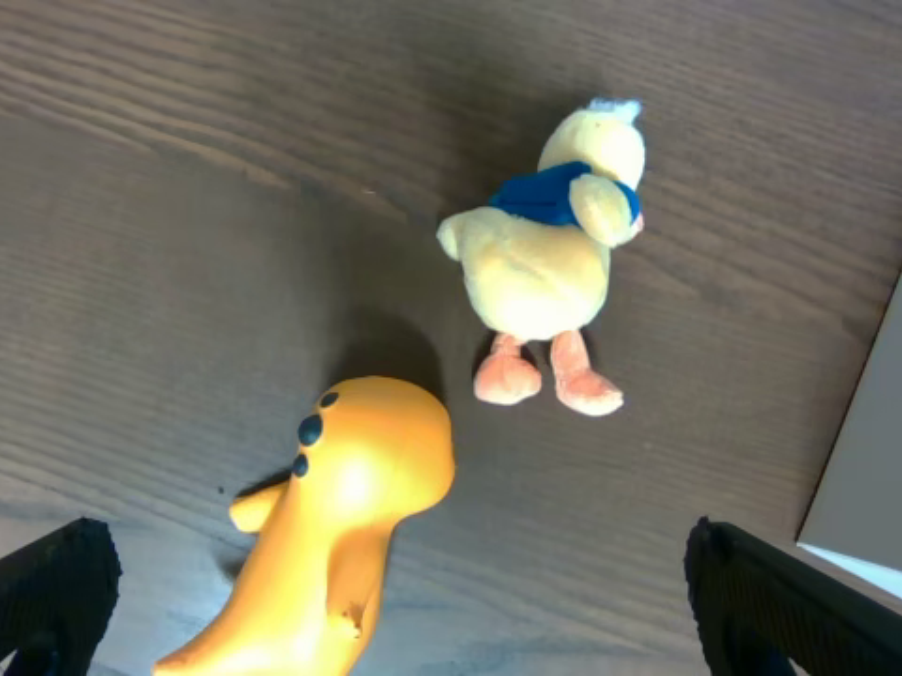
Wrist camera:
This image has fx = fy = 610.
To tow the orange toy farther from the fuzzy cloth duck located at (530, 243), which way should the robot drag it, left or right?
left
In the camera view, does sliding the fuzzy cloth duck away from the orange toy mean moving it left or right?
right
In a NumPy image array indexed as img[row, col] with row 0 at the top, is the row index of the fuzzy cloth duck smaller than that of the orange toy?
yes
